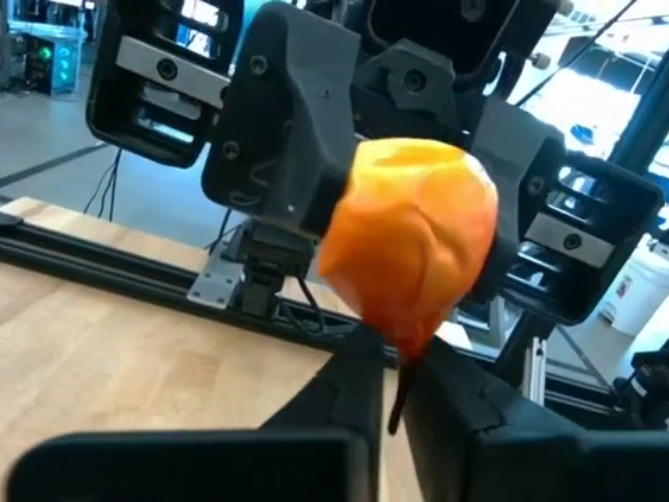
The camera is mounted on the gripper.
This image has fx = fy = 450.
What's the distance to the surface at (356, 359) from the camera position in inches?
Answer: Around 3 inches
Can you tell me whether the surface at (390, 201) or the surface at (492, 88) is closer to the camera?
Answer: The surface at (390, 201)
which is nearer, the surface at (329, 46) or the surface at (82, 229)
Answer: The surface at (329, 46)
